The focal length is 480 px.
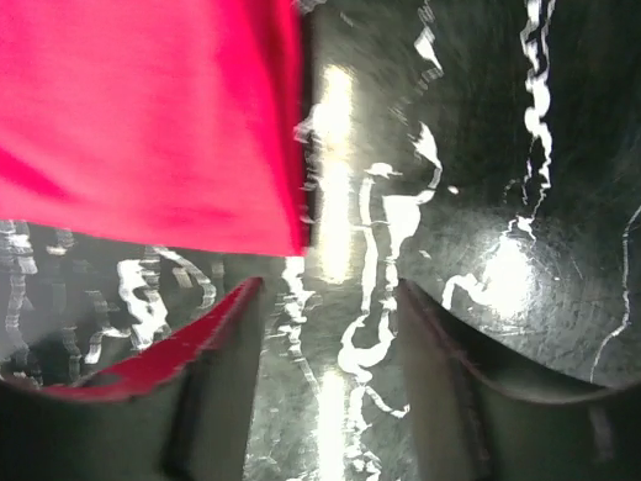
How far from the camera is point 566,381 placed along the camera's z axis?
7.3cm

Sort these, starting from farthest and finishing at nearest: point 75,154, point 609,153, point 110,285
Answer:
1. point 110,285
2. point 75,154
3. point 609,153

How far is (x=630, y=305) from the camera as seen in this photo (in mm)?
169

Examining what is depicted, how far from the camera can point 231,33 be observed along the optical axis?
174mm

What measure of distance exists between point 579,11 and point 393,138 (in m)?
0.072

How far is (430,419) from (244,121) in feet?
0.427

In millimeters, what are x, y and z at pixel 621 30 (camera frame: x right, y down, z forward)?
(91, -63, 140)

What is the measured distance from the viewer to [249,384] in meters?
0.127

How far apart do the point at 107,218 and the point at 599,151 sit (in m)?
0.203

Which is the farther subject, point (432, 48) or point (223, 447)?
point (432, 48)

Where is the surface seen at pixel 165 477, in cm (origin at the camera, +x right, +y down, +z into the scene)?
(-2.1, 3.2, 6.7)

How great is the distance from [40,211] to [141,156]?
0.248 feet

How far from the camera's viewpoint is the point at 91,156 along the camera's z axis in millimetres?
213

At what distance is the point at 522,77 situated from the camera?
156mm

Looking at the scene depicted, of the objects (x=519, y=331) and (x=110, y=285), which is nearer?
(x=519, y=331)

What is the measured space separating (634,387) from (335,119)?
0.162 metres

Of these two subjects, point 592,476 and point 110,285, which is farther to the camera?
point 110,285

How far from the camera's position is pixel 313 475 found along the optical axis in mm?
272

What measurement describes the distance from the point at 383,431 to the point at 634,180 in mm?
158

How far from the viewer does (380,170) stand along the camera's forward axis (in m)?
0.188

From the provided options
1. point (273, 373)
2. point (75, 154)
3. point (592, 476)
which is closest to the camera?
point (592, 476)

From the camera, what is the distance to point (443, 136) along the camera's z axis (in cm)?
17.3

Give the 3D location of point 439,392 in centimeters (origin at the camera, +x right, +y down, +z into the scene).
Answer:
(2.3, 2.9, 9.1)
